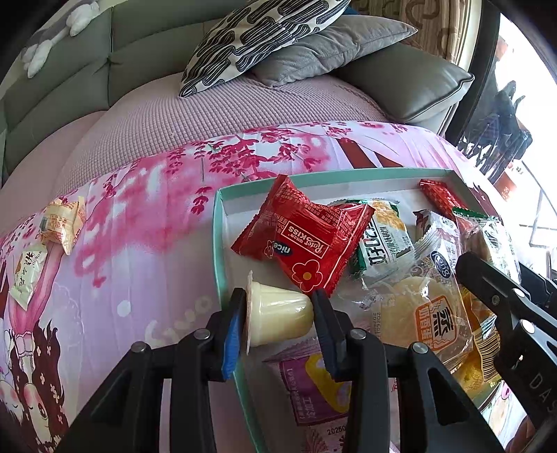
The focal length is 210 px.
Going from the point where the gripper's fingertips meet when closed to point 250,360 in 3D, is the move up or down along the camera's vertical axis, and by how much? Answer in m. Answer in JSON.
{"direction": "down", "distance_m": 0.042}

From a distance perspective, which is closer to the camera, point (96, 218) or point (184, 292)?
point (184, 292)

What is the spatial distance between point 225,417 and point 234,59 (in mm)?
477

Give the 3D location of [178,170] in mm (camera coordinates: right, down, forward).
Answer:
(-109, -77, 211)

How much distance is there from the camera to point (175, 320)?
133 millimetres

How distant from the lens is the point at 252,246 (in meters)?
0.145

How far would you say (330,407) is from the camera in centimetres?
7.7

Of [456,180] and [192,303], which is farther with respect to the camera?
[456,180]

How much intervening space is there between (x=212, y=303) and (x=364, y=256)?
109mm

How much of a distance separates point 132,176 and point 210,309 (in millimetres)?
195

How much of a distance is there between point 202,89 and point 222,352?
1.393 ft

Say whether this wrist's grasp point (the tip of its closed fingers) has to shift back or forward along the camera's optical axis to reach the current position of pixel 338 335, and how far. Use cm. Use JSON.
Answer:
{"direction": "back", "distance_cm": 5.4}

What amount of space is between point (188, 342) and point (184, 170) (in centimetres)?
19.3

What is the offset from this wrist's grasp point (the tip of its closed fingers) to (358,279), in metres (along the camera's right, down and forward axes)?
(0.055, -0.008, 0.005)

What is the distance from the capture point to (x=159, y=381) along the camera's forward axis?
0.197ft

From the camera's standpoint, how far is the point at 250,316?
0.092 m

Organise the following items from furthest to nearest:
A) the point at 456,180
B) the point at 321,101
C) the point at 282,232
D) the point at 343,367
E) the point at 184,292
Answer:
the point at 321,101 > the point at 456,180 > the point at 184,292 > the point at 282,232 > the point at 343,367

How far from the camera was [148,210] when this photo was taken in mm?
183

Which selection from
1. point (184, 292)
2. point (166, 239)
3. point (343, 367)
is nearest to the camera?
point (343, 367)

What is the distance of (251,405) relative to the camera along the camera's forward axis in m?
0.099

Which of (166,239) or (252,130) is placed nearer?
(166,239)

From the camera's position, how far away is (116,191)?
197mm

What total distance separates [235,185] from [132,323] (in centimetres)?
13.7

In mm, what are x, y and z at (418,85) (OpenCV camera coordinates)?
(296, -325, 288)

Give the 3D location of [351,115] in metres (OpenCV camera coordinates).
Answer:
(0.134, -0.226, 0.324)

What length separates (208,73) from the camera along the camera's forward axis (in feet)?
0.961

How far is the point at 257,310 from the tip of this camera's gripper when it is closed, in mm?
38
